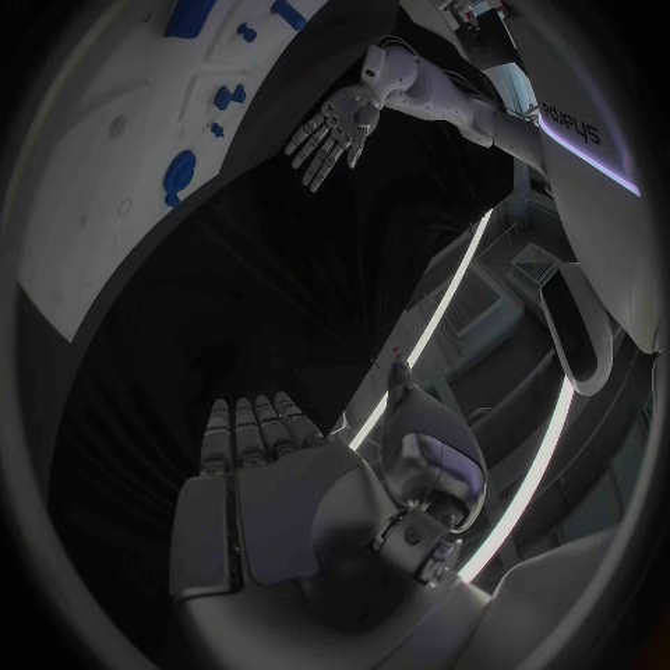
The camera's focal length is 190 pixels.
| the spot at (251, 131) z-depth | 26.9 centimetres. |
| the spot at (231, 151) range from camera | 27.8 centimetres. |
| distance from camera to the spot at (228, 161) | 28.9 centimetres. |
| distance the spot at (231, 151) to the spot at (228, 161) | 1.8 centimetres. |
